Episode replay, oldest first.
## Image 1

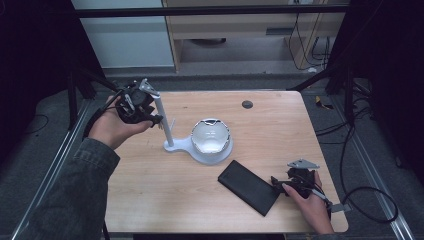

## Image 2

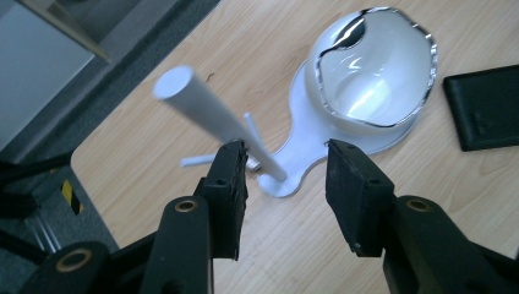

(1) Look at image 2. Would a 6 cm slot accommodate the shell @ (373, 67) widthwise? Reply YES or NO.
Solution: NO
